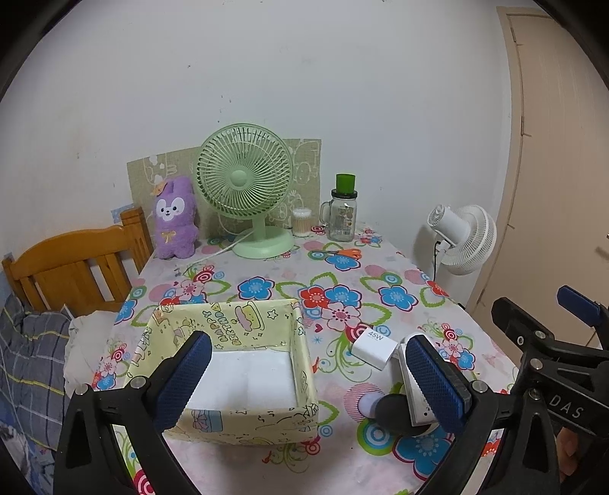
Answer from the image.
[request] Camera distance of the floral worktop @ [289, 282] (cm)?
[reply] ~48.9 centimetres
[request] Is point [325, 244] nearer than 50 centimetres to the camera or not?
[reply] no
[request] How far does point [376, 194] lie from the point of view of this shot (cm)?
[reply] ~76.8 centimetres
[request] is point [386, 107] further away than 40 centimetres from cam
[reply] yes
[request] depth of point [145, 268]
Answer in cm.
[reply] ~53.0 centimetres
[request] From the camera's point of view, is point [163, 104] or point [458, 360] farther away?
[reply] point [163, 104]
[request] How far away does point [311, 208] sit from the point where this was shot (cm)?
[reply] ~73.5 centimetres
